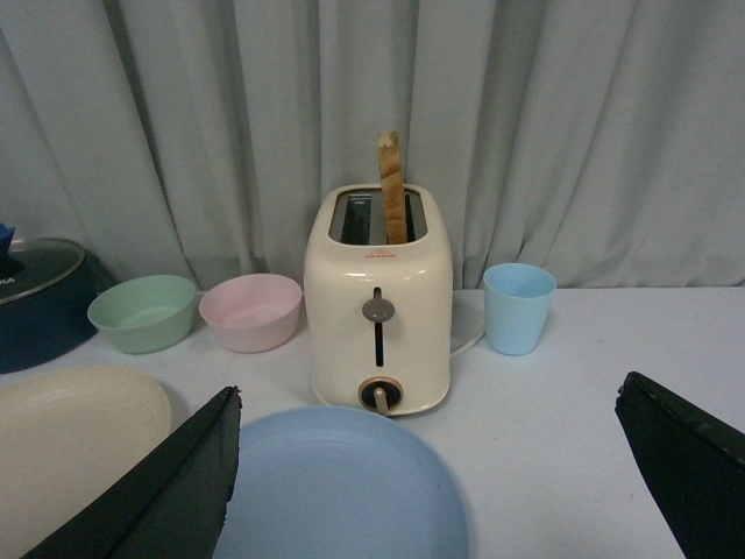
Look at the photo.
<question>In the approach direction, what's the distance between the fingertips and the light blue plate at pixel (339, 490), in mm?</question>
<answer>About 157 mm along the axis.</answer>
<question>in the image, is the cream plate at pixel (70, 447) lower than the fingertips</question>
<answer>Yep.</answer>
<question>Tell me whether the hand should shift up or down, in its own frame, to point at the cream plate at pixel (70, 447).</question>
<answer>It's down.</answer>
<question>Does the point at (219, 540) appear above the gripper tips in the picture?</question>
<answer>Nope.</answer>
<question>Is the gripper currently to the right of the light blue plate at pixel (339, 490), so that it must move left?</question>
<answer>yep</answer>
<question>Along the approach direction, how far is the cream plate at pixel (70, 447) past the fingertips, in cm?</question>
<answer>About 20.6 cm, forward only.</answer>
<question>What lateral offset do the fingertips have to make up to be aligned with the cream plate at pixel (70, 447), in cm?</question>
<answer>28.0 cm to the left, more or less.</answer>
